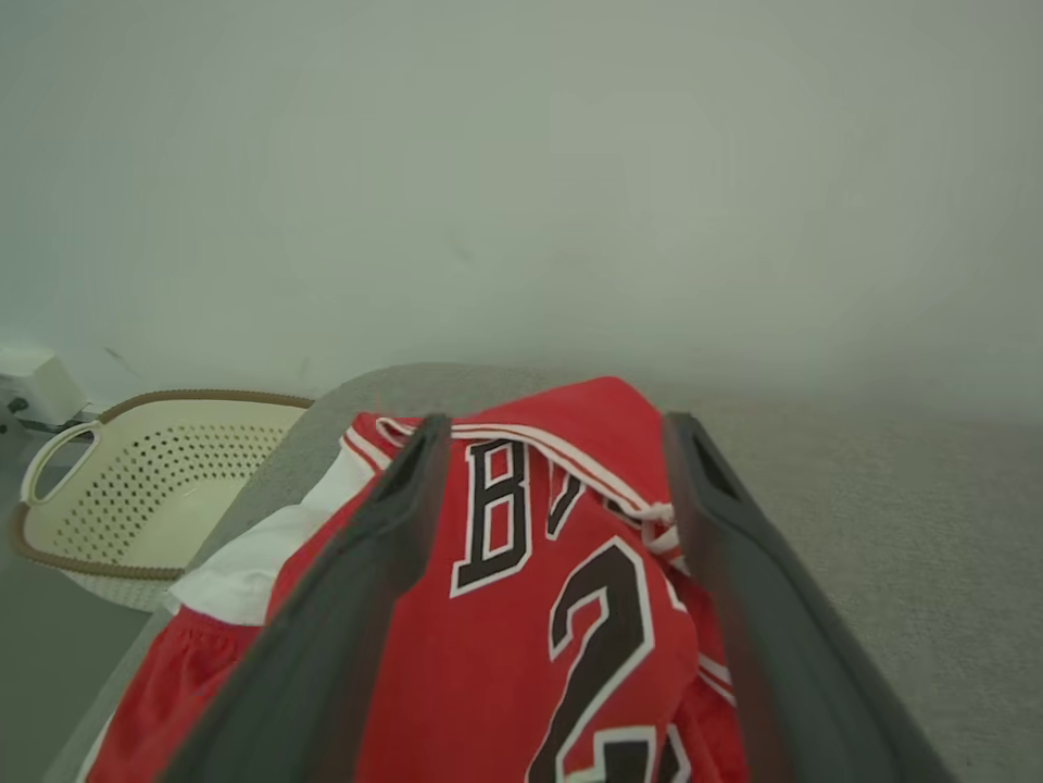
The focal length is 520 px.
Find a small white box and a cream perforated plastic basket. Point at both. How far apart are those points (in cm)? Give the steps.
Small white box: at (34, 380), depth ≈ 60.0 cm
Cream perforated plastic basket: at (149, 491), depth ≈ 62.7 cm
Difference in the image plane ≈ 18.8 cm
Depth difference = 62.7 − 60.0 = 2.7 cm
Straight-line distance = √(difference in the image plane² + depth difference²) = √(18.8² + 2.7²) = 19.0 cm
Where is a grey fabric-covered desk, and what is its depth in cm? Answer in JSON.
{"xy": [995, 567], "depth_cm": 23.2}
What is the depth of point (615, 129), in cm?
36.8
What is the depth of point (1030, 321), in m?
0.398
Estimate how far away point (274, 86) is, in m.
0.386
